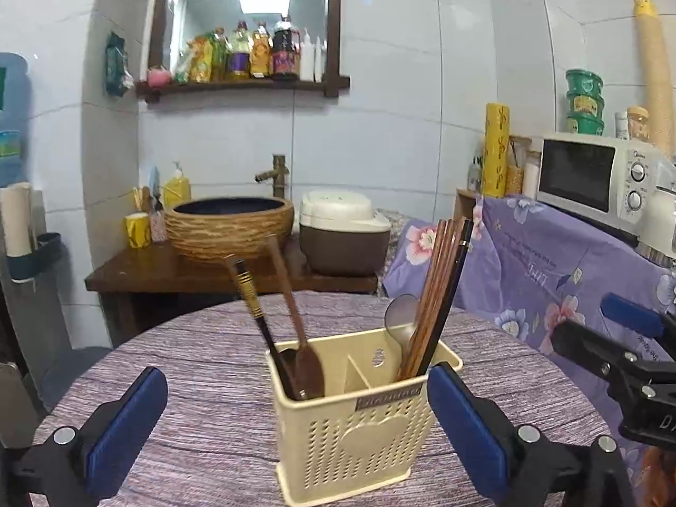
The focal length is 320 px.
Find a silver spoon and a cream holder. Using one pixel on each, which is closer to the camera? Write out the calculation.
Silver spoon: at (399, 317), depth: about 26.2 cm
Cream holder: at (352, 422), depth: about 20.8 cm
Depths: 20.8 < 26.2
Closer to the camera: cream holder
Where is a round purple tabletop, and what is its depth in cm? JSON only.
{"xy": [202, 501], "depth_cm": 24.5}
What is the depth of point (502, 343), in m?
0.48
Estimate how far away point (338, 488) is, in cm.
25.2
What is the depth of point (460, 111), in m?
1.09
